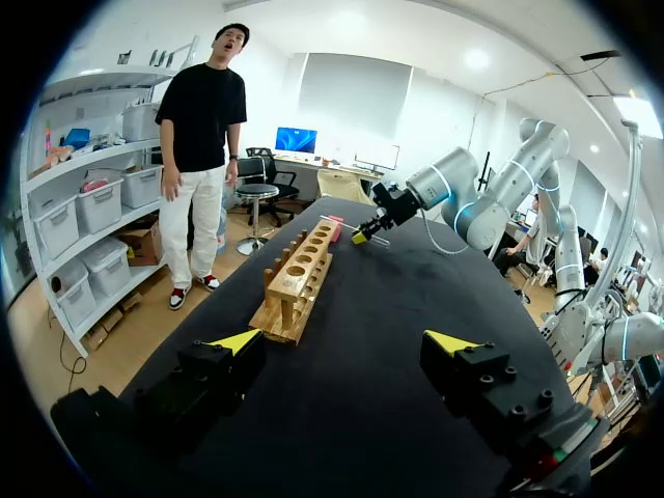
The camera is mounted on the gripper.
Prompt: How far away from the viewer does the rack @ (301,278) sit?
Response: 248mm

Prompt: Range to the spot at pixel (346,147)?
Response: 2677mm

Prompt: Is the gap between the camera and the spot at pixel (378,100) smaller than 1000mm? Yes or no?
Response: no

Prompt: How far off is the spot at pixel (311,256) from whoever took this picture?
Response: 295mm

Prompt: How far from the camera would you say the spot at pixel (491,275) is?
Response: 565mm

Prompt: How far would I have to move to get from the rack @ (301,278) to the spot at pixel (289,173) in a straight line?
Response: 2538mm

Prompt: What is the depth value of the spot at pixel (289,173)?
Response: 2501mm

